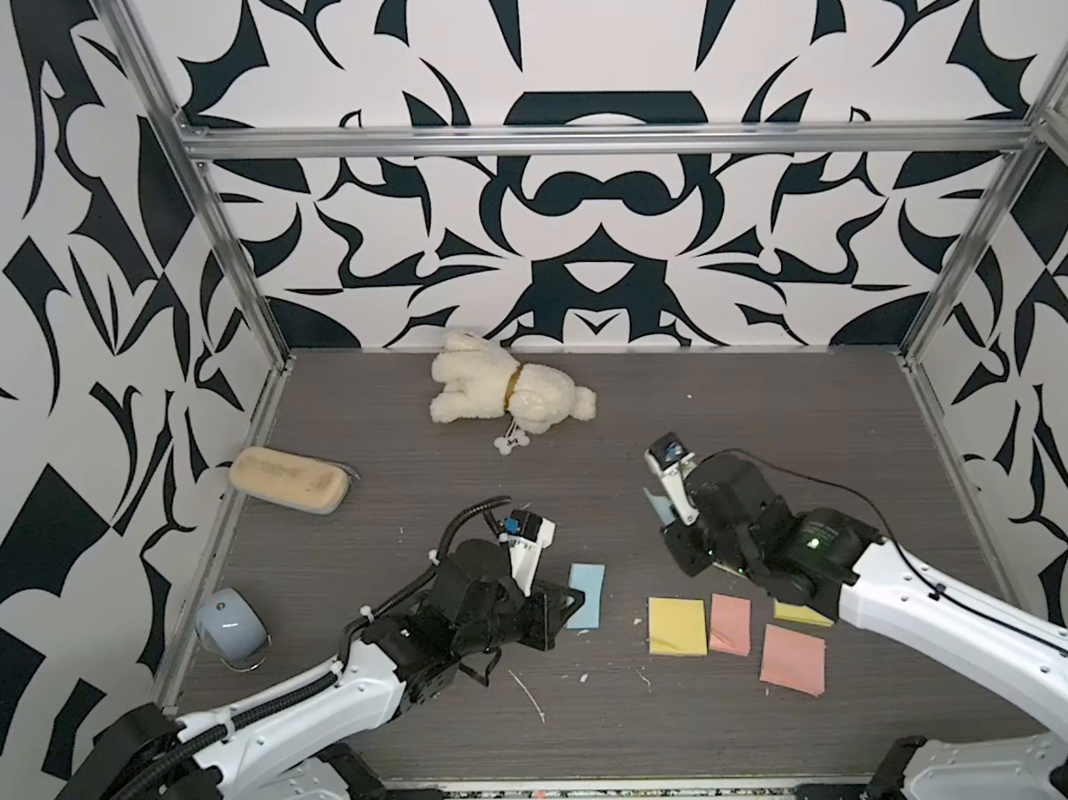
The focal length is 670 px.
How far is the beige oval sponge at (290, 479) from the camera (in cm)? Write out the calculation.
True size ≈ 19.2 cm
Opposite edges: (231, 462), (349, 496)
Apparent size = sqrt((349 - 231)^2 + (496 - 462)^2) = 123 px
Depth = focal length * true size / apparent size = 670 * 19.2 / 123 = 104.6 cm
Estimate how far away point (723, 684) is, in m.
0.857
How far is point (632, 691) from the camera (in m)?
0.854
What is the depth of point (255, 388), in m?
1.219
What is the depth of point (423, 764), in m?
0.796
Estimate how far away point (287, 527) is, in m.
1.009
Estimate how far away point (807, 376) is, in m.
1.248
